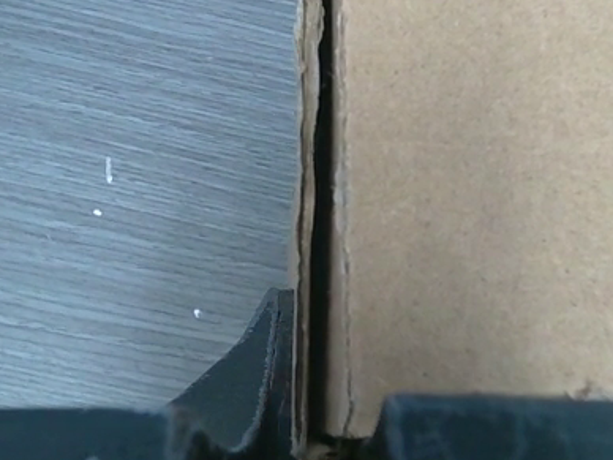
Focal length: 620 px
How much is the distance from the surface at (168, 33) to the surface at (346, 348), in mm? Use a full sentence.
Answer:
Measured point to point, the surface at (168, 33) and the surface at (346, 348) are 232 millimetres apart.
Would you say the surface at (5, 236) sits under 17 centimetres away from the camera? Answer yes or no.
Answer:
no
